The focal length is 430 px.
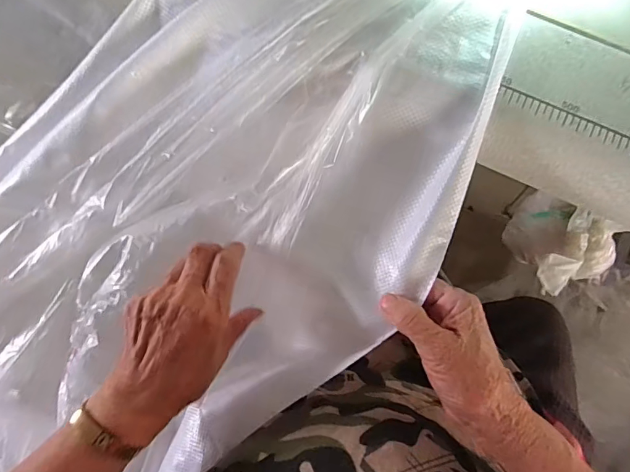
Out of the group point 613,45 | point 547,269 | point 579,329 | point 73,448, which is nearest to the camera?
point 73,448

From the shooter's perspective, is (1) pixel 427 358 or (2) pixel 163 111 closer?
(1) pixel 427 358

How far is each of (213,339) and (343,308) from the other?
10.0 centimetres

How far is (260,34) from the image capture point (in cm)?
33.2

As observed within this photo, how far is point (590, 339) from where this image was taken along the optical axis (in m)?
0.710

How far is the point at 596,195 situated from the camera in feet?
1.009

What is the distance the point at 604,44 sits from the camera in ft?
1.064

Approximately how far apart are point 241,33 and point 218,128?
0.229 feet

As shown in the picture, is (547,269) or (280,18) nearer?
(280,18)

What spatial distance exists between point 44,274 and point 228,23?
25.0 cm

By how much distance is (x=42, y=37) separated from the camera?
692 mm

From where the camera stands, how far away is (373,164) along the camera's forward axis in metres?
0.327

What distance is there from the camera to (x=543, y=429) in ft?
0.853

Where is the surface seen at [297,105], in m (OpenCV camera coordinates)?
(-0.013, -0.096, 0.333)

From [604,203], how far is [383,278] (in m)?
0.167

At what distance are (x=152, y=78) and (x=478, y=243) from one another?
65.5 centimetres

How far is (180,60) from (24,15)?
0.506 metres

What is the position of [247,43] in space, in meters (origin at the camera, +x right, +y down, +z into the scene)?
(-0.049, -0.139, 0.334)

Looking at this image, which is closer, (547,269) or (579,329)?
(547,269)

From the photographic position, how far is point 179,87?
0.348 metres

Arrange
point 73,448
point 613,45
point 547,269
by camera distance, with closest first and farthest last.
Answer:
point 73,448, point 613,45, point 547,269

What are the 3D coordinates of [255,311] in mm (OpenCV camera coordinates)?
(-51, 66, 367)

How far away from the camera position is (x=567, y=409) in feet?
1.356
